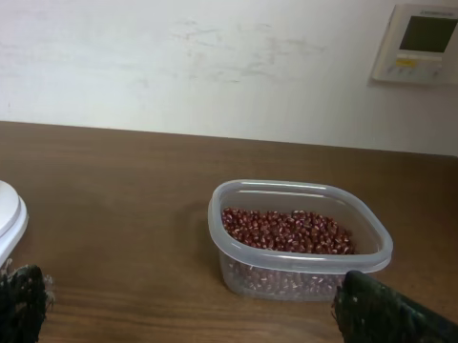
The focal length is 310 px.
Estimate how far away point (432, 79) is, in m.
0.564
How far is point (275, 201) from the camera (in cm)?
34.4
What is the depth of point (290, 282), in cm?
27.1
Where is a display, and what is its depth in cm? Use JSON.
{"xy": [429, 31], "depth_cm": 52.1}
